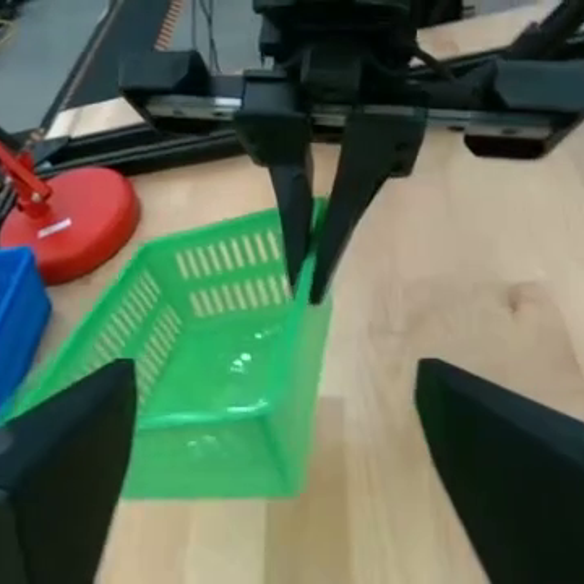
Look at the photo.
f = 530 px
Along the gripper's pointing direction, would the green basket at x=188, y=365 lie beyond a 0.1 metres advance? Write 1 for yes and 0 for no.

1

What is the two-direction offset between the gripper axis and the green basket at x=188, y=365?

It's 3.1 centimetres left and 7.9 centimetres down.

